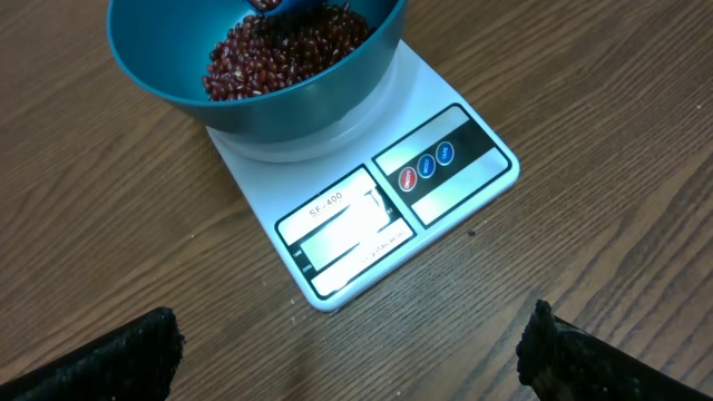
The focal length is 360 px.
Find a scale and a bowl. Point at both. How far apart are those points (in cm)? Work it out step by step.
Scale: at (360, 189), depth ≈ 22.3 cm
Bowl: at (164, 32), depth ≈ 22.6 cm
Gap in the image plane ≈ 15.8 cm
Depth gap = 22.6 − 22.3 = 0.3 cm
Straight-line distance = √(gap in the image plane² + depth gap²) = √(15.8² + 0.3²) = 15.8 cm
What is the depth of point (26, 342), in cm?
24.0
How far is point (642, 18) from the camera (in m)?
0.264
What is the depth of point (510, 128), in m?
0.246
